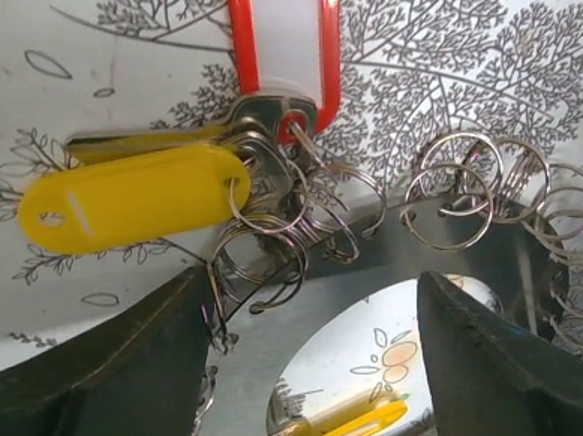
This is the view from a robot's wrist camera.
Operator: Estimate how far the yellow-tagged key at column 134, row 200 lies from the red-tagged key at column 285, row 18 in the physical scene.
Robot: Roughly 5 cm
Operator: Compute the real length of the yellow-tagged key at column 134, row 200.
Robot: Roughly 5 cm
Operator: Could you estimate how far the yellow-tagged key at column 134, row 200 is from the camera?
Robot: Roughly 12 cm
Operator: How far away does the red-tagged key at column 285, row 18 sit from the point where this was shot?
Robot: Roughly 12 cm
